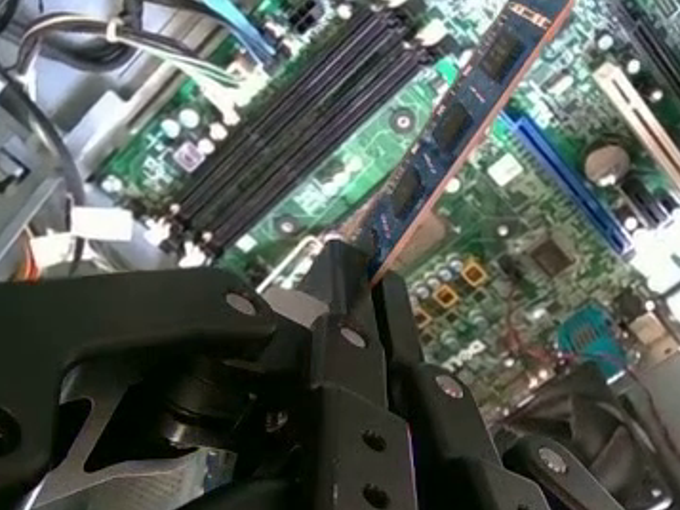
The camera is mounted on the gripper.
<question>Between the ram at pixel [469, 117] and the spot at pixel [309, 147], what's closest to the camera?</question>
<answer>the ram at pixel [469, 117]</answer>
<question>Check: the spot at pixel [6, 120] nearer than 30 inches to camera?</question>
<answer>yes</answer>
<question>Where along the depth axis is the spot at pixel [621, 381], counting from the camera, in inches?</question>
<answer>14.6 inches</answer>
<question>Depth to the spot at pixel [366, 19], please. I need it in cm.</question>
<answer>32.1 centimetres</answer>
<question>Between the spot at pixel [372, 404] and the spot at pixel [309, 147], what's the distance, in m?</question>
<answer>0.255 metres</answer>
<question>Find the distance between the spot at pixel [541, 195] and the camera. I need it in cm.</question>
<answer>36.6 centimetres</answer>
